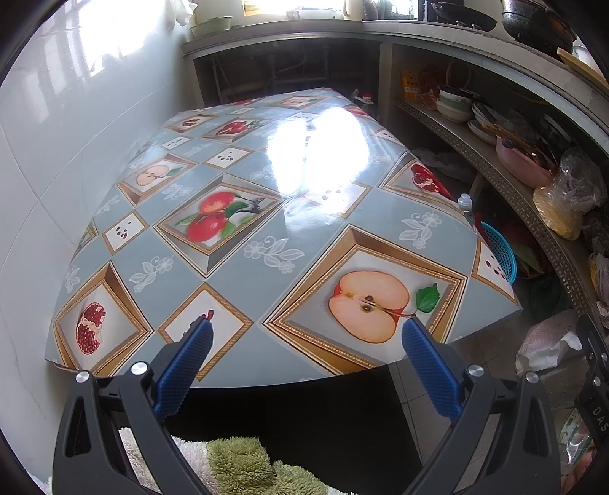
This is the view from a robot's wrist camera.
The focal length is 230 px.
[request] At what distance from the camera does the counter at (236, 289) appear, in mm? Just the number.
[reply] 195
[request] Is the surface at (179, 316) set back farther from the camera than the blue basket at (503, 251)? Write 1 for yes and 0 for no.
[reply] 0
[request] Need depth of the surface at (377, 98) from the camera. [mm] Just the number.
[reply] 999
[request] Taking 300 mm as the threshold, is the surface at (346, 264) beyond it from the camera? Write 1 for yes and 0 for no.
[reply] 0
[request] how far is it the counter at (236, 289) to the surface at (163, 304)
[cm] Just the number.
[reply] 7.5
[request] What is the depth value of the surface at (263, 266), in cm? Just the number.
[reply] 20.7
